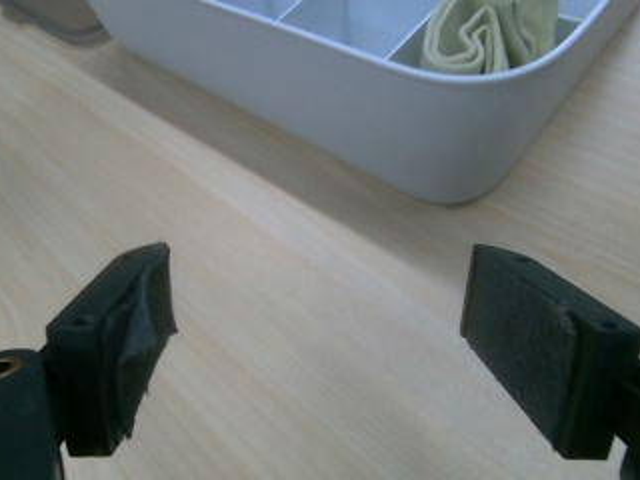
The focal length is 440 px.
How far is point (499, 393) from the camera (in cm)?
15.9
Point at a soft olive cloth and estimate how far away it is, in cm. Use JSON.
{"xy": [489, 35], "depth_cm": 15.6}
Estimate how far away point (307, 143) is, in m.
0.238
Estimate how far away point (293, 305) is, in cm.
19.4
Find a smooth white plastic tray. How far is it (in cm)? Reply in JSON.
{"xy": [311, 61], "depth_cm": 17.1}
